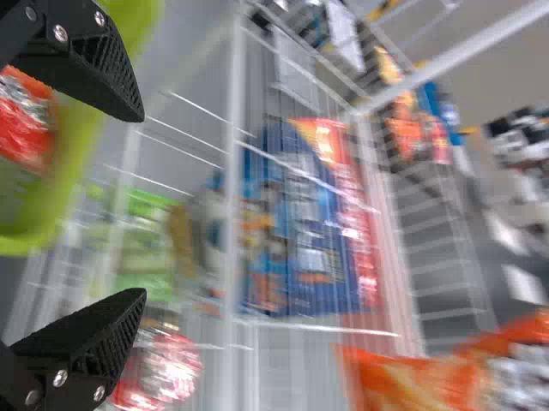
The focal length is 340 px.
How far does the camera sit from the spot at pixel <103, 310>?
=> 5.4in
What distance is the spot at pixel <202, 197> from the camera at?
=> 20.2in
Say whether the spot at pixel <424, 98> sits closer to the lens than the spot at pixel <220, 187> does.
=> No
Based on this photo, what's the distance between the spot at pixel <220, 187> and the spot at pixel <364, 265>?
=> 9.4in
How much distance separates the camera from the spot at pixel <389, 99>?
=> 20.2in
